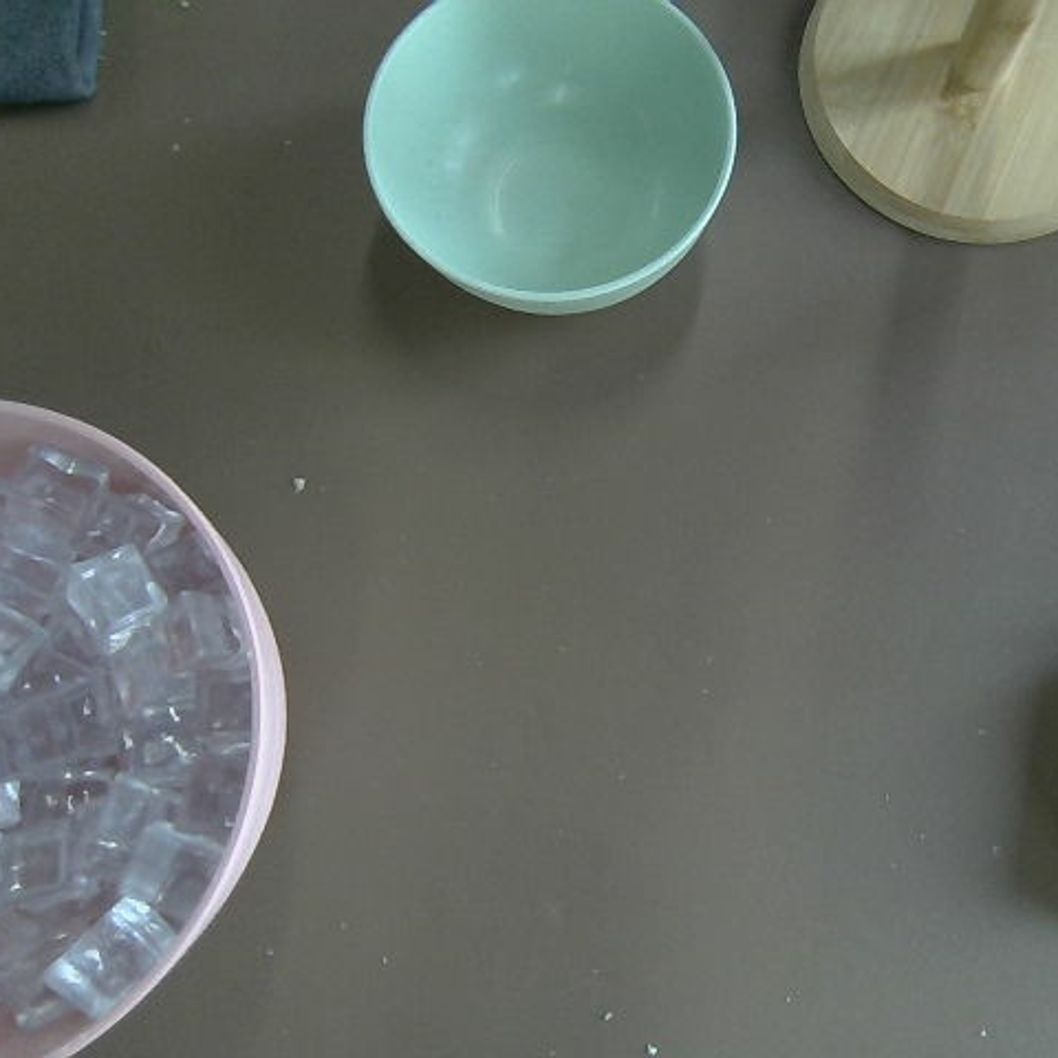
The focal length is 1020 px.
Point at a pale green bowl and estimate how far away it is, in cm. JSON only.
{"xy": [554, 137], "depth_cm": 41.4}
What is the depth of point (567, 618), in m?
0.390
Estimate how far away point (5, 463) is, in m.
0.322
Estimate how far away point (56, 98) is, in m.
0.422
